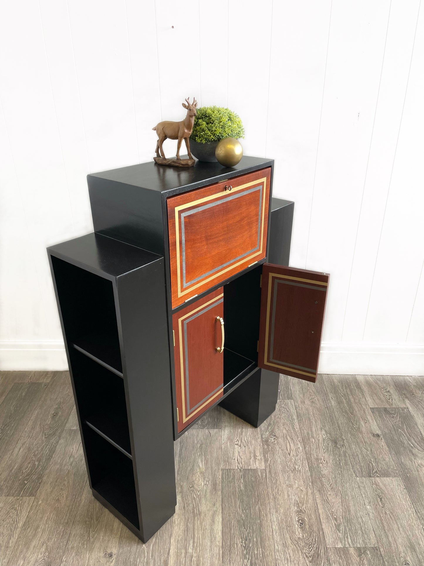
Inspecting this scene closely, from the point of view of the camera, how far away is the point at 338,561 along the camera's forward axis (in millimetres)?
1513

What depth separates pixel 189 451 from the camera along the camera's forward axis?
6.54 feet

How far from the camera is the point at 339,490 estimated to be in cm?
179

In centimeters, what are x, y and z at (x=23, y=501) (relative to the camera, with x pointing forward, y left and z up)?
(174, 81, -95)

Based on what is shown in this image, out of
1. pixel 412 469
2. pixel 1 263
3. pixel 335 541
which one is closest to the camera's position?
pixel 335 541

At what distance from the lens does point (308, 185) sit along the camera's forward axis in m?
2.13

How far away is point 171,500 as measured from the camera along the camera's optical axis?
164cm

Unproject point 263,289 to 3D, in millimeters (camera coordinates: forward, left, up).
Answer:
(1718, -218, -26)

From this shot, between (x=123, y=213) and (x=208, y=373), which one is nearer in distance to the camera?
(x=123, y=213)

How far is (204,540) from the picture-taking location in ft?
5.22

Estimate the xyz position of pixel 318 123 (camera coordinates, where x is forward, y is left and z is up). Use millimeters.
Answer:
(1991, -529, 791)

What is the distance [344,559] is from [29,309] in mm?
2037

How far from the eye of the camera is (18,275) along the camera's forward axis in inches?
91.6

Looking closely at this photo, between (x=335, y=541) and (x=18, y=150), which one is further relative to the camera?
(x=18, y=150)

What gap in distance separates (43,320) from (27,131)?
1089mm

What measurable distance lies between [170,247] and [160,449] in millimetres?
768

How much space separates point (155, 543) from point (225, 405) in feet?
2.61

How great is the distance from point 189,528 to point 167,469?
0.97ft

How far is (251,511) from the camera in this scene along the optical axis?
5.57 ft

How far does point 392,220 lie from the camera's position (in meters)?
2.18

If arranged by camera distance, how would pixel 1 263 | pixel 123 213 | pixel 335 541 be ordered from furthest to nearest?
pixel 1 263 → pixel 335 541 → pixel 123 213

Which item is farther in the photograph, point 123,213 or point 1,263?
point 1,263

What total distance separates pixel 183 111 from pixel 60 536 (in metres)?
1.94
